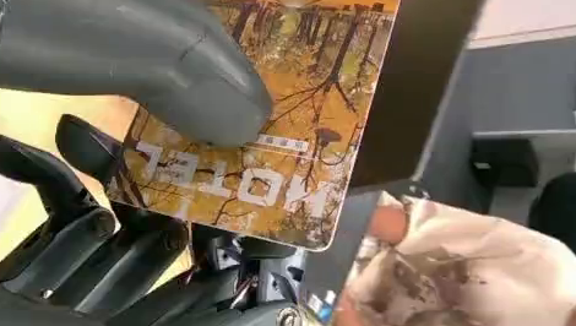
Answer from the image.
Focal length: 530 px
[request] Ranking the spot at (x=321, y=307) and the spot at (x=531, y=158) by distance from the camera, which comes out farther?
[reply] Probably the spot at (x=531, y=158).
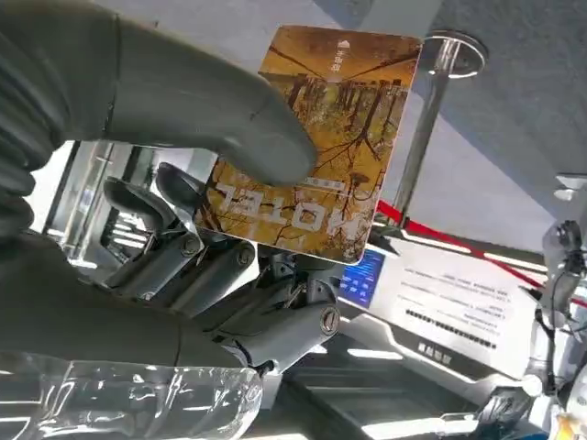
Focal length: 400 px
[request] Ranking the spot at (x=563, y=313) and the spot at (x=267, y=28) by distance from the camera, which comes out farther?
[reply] Probably the spot at (x=267, y=28).
